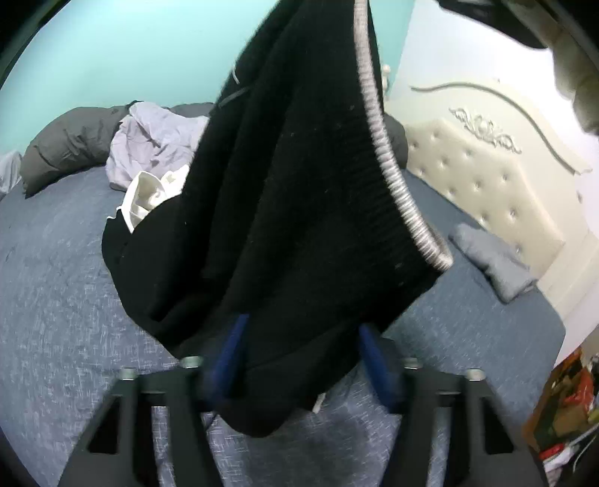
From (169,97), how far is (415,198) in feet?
3.842

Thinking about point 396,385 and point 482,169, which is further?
point 482,169

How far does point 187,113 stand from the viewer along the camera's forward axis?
2.258 ft

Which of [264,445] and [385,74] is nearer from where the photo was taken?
[264,445]

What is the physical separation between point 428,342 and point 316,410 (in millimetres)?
234

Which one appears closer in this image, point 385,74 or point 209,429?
point 209,429

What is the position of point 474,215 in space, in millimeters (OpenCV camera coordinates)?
(721, -163, 747)

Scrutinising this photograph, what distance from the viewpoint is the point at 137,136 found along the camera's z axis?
0.544m

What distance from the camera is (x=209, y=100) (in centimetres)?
84.7

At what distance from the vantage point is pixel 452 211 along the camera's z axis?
2.596ft

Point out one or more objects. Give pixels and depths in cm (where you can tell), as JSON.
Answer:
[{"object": "black knit garment", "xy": [300, 187]}, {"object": "cream headboard", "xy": [486, 169], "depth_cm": 64.2}, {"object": "grey ribbed band", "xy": [378, 142]}]

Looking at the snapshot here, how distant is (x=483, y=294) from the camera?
44.5 cm

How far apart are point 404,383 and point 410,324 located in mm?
354

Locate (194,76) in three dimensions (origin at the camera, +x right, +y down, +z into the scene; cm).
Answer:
(-48.8, -81.9, 73.1)

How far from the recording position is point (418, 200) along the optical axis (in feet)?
2.627

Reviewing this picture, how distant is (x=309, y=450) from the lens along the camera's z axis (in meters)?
0.191

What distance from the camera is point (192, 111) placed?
703 millimetres

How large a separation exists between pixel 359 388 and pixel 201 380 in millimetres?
272
